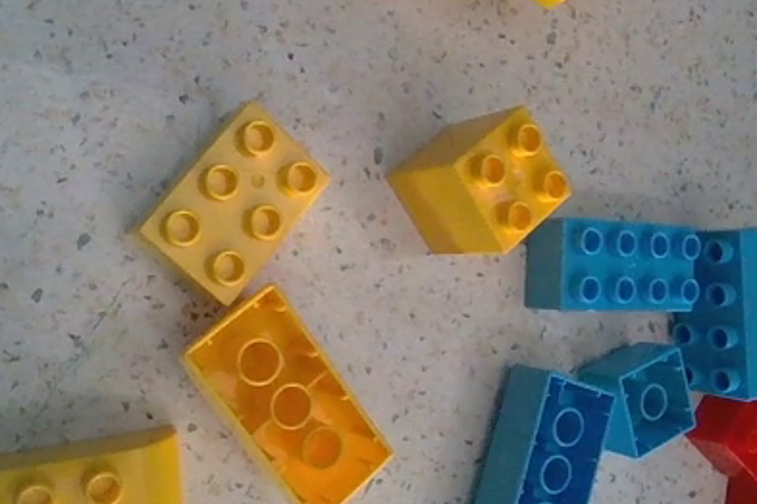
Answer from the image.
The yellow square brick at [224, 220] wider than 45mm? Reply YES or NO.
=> NO
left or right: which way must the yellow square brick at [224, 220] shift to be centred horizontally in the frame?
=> Right
